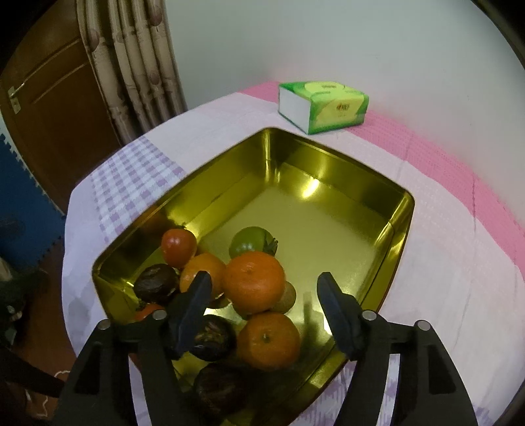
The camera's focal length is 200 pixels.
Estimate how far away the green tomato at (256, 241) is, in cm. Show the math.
Actual span ≈ 3.5 cm
Edge pixels: (230, 243), (276, 240)
Span in pixels = √((276 - 230)² + (243 - 240)²) = 46 px
Distance = focal length × actual span / span in pixels = 200 × 3.5 / 46 = 15.2 cm
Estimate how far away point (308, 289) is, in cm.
15.2
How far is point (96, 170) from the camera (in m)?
0.281
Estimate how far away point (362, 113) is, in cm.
29.1
